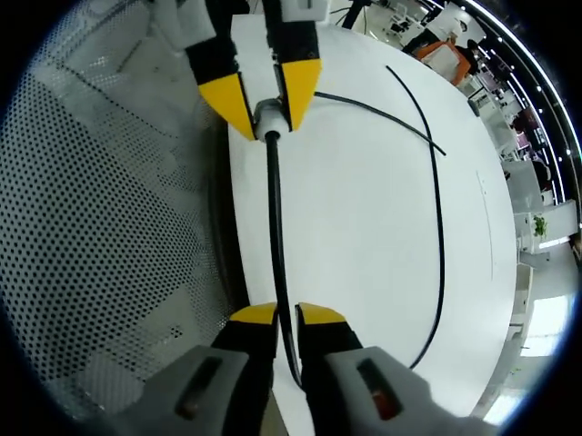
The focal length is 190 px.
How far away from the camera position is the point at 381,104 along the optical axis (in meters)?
0.239

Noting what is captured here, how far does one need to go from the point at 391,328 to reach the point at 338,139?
0.744 ft

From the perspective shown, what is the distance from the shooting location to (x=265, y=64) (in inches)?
7.94

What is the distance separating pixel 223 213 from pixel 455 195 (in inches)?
14.44

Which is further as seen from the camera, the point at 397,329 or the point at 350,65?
the point at 350,65

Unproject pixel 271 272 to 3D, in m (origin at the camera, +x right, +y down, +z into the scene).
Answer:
(-0.017, 0.044, 0.157)

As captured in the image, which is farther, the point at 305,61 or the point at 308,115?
the point at 308,115

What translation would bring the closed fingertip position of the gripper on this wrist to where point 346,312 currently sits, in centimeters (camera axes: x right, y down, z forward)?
(4.9, 2.7, 4.0)

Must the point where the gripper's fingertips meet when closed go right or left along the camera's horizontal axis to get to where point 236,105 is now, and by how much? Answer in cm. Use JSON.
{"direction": "left", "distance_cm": 3.1}

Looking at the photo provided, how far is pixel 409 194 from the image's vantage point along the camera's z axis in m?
0.213

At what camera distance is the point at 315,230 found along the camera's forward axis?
17.3cm

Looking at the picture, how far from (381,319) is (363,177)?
0.158m

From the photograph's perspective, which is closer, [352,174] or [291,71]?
[291,71]

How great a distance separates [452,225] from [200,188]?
0.357 meters

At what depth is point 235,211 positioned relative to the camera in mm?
160

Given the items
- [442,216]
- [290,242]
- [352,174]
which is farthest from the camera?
[442,216]

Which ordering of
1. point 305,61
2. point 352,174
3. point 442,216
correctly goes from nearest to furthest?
1. point 305,61
2. point 352,174
3. point 442,216

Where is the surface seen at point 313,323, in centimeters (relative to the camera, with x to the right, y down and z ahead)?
(1.0, 4.9, 8.1)

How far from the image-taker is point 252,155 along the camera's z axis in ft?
0.565

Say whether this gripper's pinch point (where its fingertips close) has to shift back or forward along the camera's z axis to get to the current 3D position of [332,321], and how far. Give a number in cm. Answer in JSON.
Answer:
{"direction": "back", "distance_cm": 4.3}

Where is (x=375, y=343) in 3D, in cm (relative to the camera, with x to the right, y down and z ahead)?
(9.3, 13.6, 16.6)

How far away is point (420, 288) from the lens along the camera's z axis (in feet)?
0.634

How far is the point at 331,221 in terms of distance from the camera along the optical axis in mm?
179

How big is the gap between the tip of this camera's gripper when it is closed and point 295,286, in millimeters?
34

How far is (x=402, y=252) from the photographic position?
19.4 cm

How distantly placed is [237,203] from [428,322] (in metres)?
0.287

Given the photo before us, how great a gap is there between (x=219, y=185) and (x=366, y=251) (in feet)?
0.522
